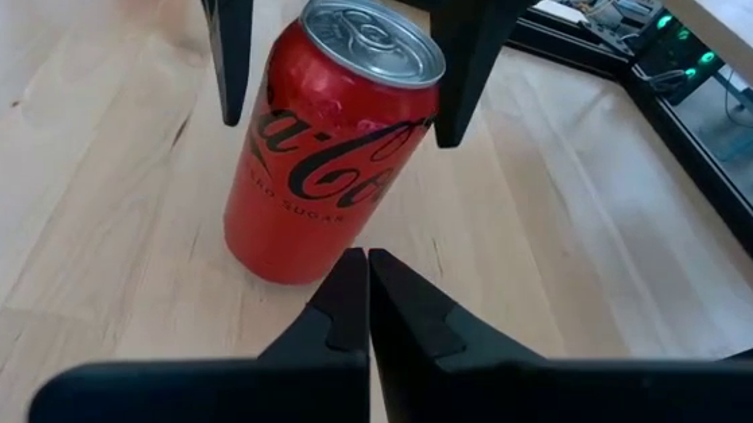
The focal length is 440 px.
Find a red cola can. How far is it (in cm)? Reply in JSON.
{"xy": [346, 100], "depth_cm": 13.0}
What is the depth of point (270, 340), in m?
0.20
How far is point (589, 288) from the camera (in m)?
0.29
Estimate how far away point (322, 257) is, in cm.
18.8
